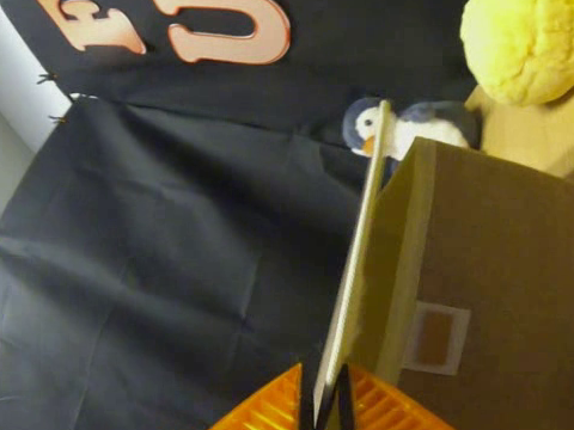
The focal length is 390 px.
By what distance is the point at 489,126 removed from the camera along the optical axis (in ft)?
1.689

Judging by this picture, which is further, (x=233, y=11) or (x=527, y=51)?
(x=233, y=11)

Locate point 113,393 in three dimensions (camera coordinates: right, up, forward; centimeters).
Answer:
(-49.4, -56.7, 90.9)

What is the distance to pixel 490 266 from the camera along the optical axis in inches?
7.12

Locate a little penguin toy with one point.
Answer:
[368, 124]

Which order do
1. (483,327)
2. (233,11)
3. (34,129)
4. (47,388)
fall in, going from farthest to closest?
(34,129)
(47,388)
(233,11)
(483,327)

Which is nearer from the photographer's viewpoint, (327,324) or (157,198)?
(327,324)

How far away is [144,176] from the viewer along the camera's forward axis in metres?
1.190

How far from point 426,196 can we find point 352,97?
2.494 feet

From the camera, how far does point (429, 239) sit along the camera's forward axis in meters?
0.186

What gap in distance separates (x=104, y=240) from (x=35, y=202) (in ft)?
1.266

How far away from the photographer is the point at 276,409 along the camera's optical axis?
11.2 centimetres

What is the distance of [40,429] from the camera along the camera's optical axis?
0.862 meters

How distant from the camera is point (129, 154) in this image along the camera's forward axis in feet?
4.034

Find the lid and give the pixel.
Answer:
(354, 262)

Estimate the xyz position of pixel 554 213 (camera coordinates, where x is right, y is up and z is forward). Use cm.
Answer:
(15.7, 0.0, 19.3)

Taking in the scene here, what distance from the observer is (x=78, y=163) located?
4.104 feet

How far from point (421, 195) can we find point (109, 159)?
1.261 meters

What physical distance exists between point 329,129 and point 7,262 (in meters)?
1.193
